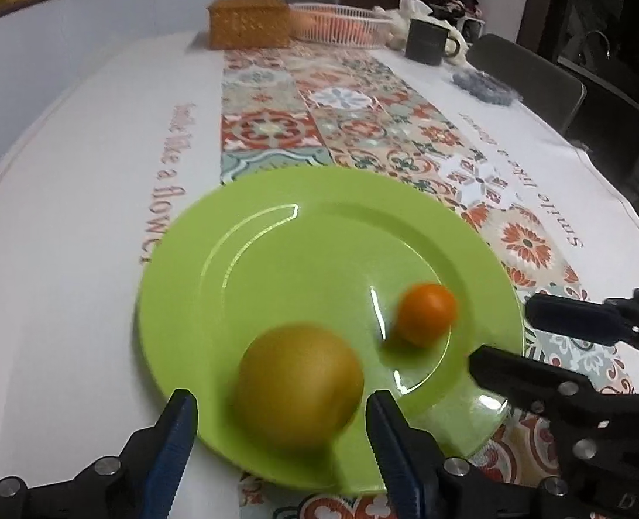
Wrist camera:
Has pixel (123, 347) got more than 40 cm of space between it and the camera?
no
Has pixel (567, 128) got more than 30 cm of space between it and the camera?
yes
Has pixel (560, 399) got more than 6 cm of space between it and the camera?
yes
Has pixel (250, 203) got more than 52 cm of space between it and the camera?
no
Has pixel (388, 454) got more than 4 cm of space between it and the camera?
yes
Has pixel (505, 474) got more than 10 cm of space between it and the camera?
yes
